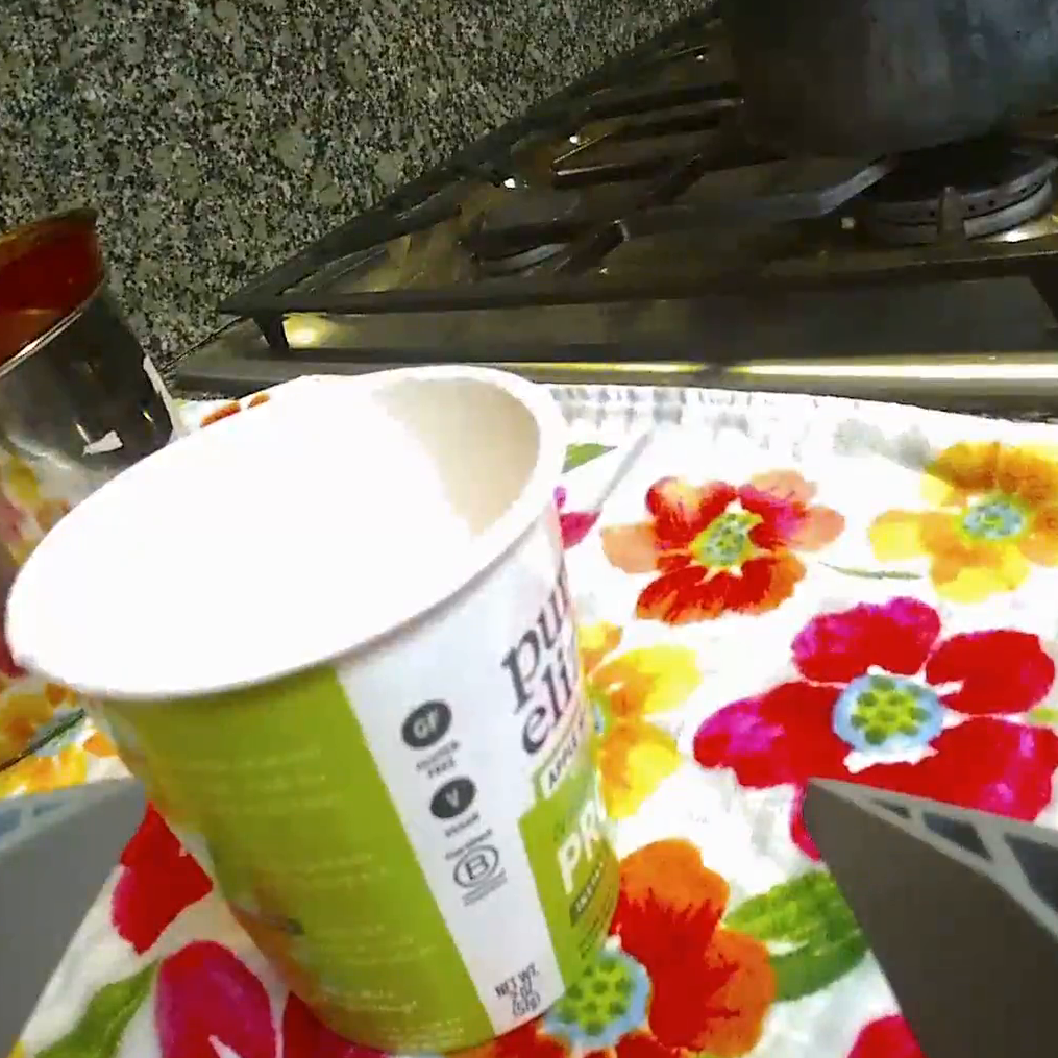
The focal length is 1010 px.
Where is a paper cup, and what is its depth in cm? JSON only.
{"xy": [336, 664], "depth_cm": 11.6}
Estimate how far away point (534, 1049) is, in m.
0.164
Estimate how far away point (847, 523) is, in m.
0.250
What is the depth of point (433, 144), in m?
0.760
